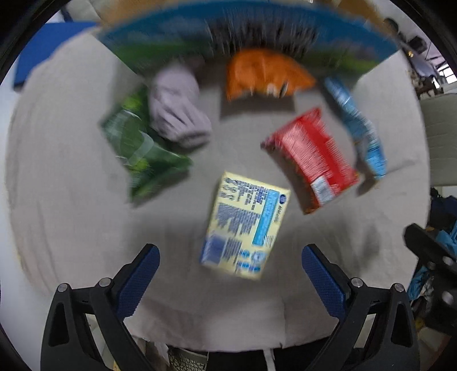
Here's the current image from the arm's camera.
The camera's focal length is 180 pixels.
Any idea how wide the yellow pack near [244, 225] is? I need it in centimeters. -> I'd put it at 6.7 centimeters.
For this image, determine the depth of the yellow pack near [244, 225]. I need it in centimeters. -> It's 16.5 centimeters away.
